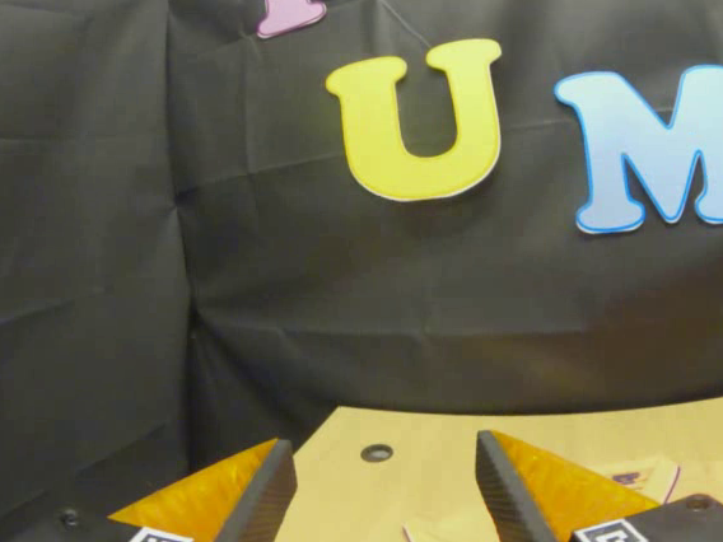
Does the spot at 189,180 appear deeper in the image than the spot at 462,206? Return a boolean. true
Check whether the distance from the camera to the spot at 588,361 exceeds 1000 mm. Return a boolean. false
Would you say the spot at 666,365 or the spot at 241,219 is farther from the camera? the spot at 241,219
